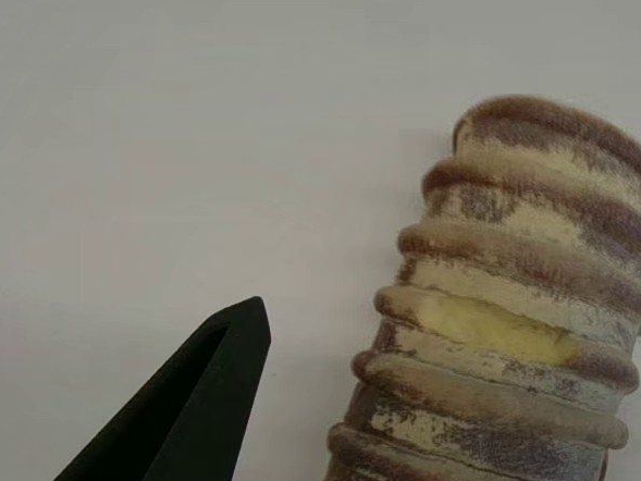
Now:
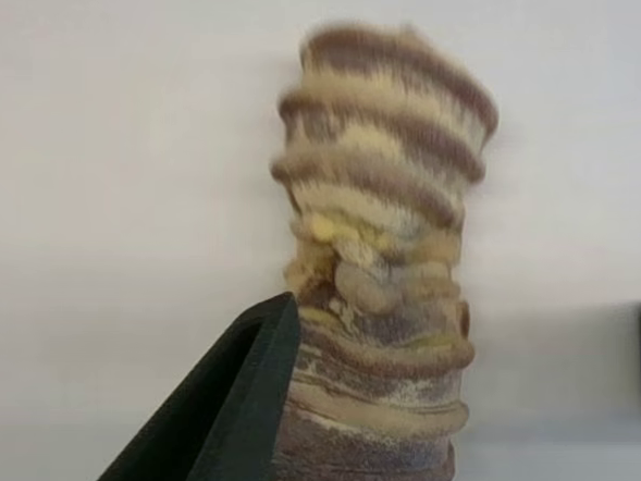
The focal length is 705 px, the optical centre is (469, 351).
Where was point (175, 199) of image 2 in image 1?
out of view
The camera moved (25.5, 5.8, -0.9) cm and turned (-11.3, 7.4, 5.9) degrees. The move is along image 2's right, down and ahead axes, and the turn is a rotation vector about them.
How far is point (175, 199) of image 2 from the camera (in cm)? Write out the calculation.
In image 1: out of view, so can't triangulate
Depth by eye ≈ 25.5 cm
